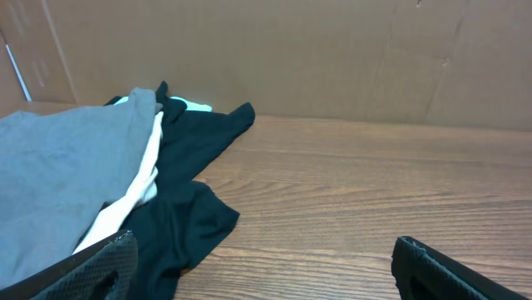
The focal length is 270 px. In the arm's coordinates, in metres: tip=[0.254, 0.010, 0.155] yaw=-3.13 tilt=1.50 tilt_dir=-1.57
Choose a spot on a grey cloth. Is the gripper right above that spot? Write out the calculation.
Grey cloth: pixel (72, 150)
Spot straight below the gripper: below the picture
Gap right in the picture ~ -0.232 m
Gap up in the picture ~ 0.224 m
Picture right, in the arm's axes = (cos(yaw), sin(yaw)) = (cos(-3.13), sin(-3.13)) = (-1.000, -0.012)
Picture up, in the arm's axes = (-sin(yaw), cos(yaw)) = (0.012, -1.000)
Move = gap right * picture right + gap up * picture up = -0.232 * (-1.000, -0.012) + 0.224 * (0.012, -1.000) = (0.235, -0.221) m
Target = tip + move = (0.254, 0.010) + (0.235, -0.221) = (0.489, -0.211) m
Distance to move = sqrt(0.235**2 + (-0.221)**2) = 0.323 m
Lined up (within 0.02 m)? 0.323 >= 0.02, so no
